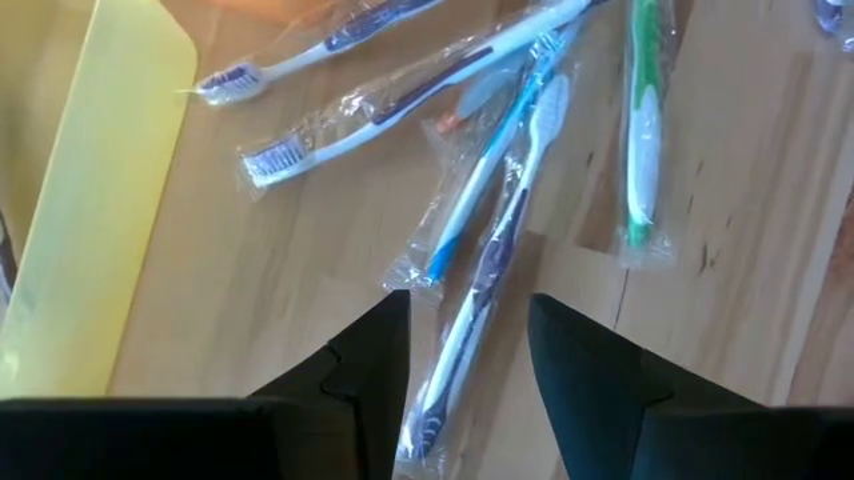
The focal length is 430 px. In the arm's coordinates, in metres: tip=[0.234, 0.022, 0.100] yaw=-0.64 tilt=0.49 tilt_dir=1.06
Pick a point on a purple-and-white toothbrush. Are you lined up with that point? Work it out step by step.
Purple-and-white toothbrush: at (462, 354)
Where the gripper would land: (466, 312)
Gap right in the picture ~ -0.001 m
Gap up in the picture ~ -0.018 m
Picture right, in the arm's axes = (cos(yaw), sin(yaw)) = (cos(-0.64), sin(-0.64)) = (0.802, -0.597)
Picture up, in the arm's axes = (-sin(yaw), cos(yaw)) = (0.597, 0.802)
Move = gap right * picture right + gap up * picture up = -0.001 * (0.802, -0.597) + (-0.018) * (0.597, 0.802) = (-0.012, -0.014) m
Target = tip + move = (0.234, 0.022) + (-0.012, -0.014) = (0.222, 0.008) m
Distance to move = sqrt((-0.012)**2 + (-0.014)**2) = 0.018 m
Lined up (within 0.02 m)? 0.018 < 0.02, so yes
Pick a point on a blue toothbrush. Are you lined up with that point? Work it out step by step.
Blue toothbrush: at (469, 199)
Where the gripper would land: (466, 312)
Gap right in the picture ~ 0.002 m
Gap up in the picture ~ 0.050 m
Picture right, in the arm's axes = (cos(yaw), sin(yaw)) = (cos(-0.64), sin(-0.64)) = (0.802, -0.597)
Picture up, in the arm's axes = (-sin(yaw), cos(yaw)) = (0.597, 0.802)
Move = gap right * picture right + gap up * picture up = 0.002 * (0.802, -0.597) + 0.050 * (0.597, 0.802) = (0.031, 0.039) m
Target = tip + move = (0.234, 0.022) + (0.031, 0.039) = (0.265, 0.061) m
Distance to move = sqrt(0.031**2 + 0.039**2) = 0.050 m
Lined up (within 0.02 m)? 0.050 >= 0.02, so no
